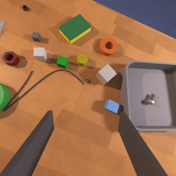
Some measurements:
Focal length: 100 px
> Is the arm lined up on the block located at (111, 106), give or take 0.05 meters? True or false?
false
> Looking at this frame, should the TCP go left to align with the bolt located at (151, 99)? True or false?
false
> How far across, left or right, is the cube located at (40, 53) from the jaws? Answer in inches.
Best guess: 5.9 inches left.
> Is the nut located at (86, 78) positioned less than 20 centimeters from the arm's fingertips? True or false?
false
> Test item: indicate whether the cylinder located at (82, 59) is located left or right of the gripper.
Left, that's it.
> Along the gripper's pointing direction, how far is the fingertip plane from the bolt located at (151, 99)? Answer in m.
Roughly 0.217 meters ahead of the tips.
